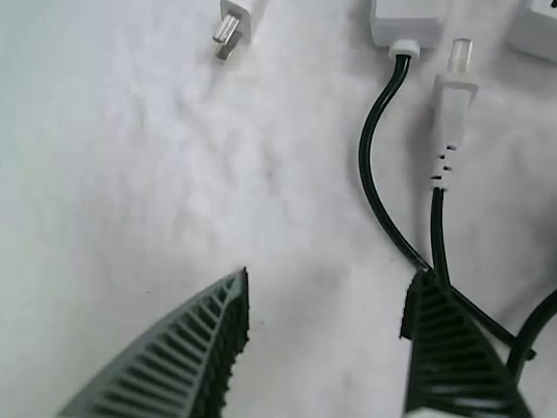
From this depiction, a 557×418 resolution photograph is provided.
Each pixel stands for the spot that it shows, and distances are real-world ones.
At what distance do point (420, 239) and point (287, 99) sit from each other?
0.068 metres

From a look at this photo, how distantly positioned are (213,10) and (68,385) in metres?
0.152

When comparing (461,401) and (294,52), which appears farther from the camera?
(294,52)

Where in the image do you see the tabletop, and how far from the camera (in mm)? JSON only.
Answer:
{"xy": [73, 140], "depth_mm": 185}

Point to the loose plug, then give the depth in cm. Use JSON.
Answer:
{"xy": [245, 3], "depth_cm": 16.1}

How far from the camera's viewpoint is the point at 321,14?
0.561 ft

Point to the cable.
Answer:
[365, 155]

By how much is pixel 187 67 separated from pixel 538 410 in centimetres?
16.3

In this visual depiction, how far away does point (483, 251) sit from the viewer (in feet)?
0.465

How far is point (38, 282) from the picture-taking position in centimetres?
17.6

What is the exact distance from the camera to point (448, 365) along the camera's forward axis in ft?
0.315

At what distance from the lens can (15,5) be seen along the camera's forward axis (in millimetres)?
208

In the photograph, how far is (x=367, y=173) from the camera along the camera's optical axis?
150 mm

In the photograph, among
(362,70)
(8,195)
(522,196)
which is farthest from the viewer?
(8,195)

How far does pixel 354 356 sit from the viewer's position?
144 mm

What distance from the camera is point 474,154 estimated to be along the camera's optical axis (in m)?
0.148

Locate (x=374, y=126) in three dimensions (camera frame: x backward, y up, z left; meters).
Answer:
(-0.153, 0.027, -0.032)

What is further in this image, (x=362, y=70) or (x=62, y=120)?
(x=62, y=120)

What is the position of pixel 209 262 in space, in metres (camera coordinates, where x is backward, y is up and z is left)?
(-0.161, -0.019, 0.024)
